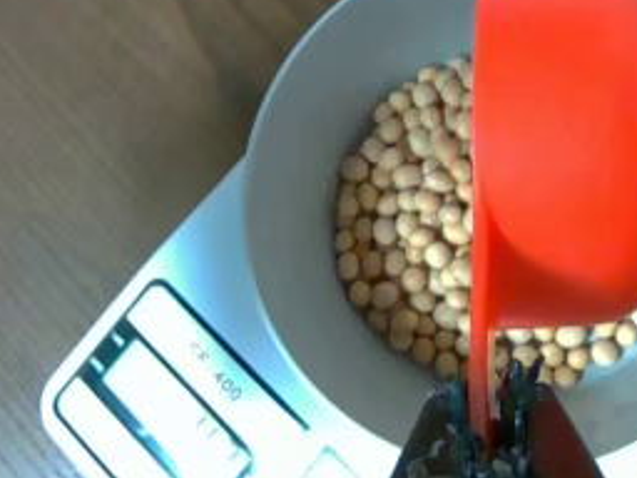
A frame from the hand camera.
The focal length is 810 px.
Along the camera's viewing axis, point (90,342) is 26.9 centimeters out.
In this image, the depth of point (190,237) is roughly 25.9 centimeters.
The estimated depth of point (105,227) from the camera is 29.2 centimeters.
